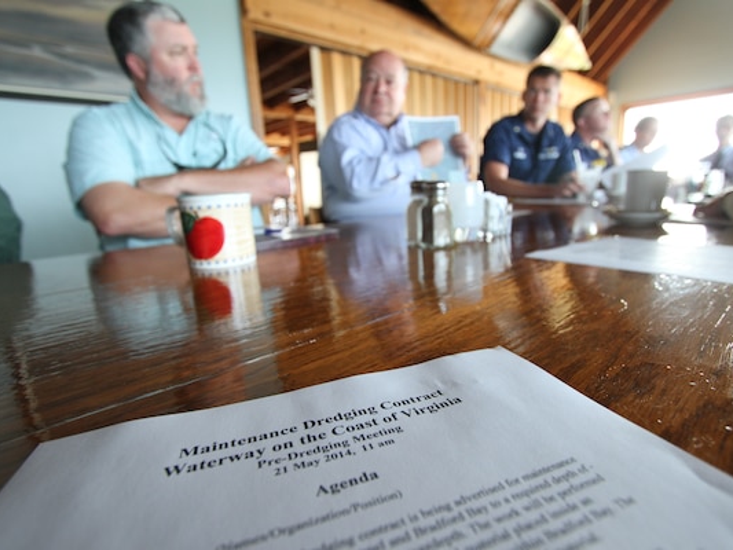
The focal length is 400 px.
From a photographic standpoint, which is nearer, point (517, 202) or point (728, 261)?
point (728, 261)

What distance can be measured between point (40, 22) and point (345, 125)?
126cm

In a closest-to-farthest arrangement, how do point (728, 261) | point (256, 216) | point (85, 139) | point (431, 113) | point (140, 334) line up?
point (140, 334)
point (728, 261)
point (85, 139)
point (256, 216)
point (431, 113)

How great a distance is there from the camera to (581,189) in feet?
4.51

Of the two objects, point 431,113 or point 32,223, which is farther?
point 431,113

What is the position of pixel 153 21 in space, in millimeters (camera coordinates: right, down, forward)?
(-698, -834, 1334)

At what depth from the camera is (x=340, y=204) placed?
1597 millimetres

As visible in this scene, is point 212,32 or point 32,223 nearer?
point 32,223

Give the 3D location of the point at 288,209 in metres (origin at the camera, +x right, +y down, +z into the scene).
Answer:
(-1.23, -1.04, 6.35)

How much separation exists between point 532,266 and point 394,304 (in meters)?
0.21

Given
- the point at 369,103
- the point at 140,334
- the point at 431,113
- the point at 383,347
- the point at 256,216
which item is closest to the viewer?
the point at 383,347

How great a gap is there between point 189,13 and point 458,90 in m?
2.62

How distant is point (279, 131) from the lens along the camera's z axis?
754 cm

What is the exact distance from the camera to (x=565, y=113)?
18.3 ft

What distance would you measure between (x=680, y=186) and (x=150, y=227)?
6.94 ft

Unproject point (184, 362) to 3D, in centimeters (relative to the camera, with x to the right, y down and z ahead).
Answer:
(-11, 6, 26)

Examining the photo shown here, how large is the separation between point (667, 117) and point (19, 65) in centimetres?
732

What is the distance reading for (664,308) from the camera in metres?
0.30

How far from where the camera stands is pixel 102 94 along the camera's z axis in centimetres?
177

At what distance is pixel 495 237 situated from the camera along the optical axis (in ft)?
2.20

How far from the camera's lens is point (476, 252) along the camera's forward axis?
0.56 m

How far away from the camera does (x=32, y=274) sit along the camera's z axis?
0.63 meters

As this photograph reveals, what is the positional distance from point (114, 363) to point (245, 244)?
11.9 inches
